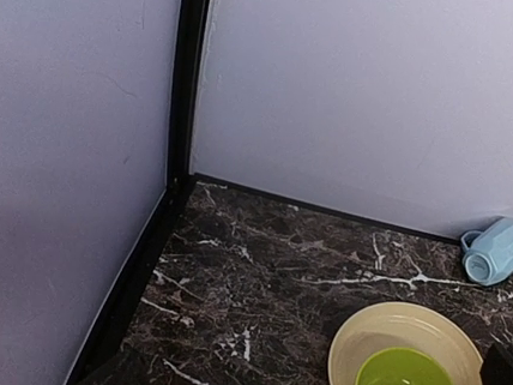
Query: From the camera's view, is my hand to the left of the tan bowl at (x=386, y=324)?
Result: yes
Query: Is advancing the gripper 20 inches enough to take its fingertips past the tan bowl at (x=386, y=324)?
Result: yes
